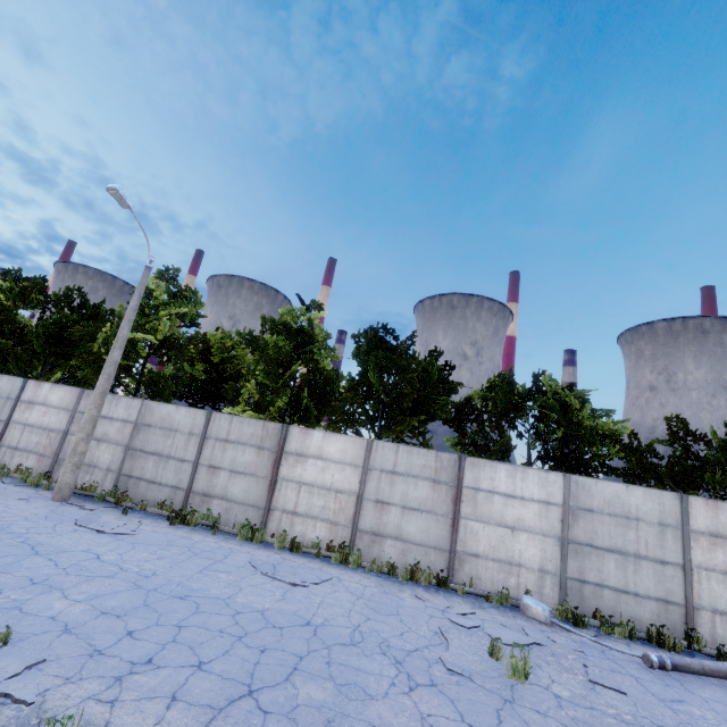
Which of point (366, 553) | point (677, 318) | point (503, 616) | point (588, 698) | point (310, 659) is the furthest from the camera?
point (677, 318)

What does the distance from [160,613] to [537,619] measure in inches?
334

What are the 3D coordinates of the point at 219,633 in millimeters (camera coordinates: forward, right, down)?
(5688, -2248, 4221)

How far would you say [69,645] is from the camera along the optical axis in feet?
15.4

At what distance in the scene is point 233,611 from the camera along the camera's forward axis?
6.48 meters

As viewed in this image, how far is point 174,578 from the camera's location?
7.41m

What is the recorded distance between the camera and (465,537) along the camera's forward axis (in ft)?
35.7

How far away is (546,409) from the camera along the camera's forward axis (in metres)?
15.8

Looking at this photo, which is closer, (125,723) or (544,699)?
(125,723)

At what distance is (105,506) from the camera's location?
12.1 meters

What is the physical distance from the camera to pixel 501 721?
4.84 meters

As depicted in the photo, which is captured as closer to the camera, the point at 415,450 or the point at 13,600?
the point at 13,600

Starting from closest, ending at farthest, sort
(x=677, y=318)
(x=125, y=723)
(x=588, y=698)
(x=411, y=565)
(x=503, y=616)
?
(x=125, y=723) < (x=588, y=698) < (x=503, y=616) < (x=411, y=565) < (x=677, y=318)

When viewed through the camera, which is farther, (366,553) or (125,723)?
(366,553)

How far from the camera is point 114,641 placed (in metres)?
4.98

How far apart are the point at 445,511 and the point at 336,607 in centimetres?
482

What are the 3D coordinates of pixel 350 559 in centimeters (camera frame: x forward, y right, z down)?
(1059, -38, 571)

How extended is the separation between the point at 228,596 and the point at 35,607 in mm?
2936

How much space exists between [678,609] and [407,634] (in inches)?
315

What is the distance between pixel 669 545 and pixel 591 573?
7.33 ft

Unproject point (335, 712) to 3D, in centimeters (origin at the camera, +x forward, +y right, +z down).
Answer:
(441, -34, 423)

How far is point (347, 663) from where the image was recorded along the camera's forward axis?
551 centimetres

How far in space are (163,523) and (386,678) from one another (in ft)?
29.7
